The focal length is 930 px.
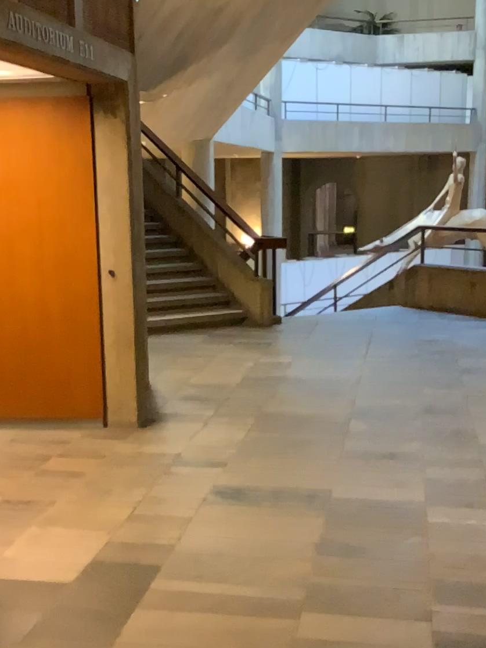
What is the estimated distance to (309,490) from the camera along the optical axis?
4.46 meters

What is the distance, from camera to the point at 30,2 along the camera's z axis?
489cm

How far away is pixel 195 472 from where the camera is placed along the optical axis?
4.72 metres

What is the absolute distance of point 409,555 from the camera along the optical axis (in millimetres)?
3709

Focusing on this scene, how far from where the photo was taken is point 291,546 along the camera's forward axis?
3.81 m

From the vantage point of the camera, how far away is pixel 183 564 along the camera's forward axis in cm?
365

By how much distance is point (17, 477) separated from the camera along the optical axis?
15.6 ft
